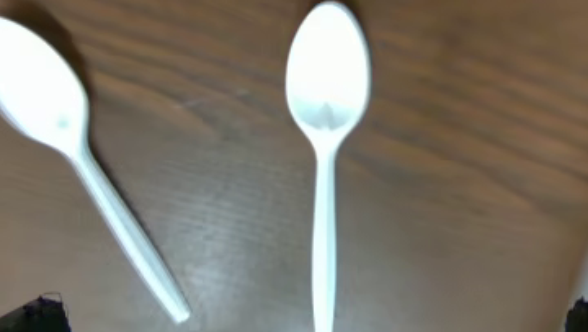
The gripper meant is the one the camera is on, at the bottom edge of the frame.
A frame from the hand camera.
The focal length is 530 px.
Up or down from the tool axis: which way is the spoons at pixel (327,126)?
Down
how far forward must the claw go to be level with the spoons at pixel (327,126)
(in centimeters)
Approx. 15.7 centimeters
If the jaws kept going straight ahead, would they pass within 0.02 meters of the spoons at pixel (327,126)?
No
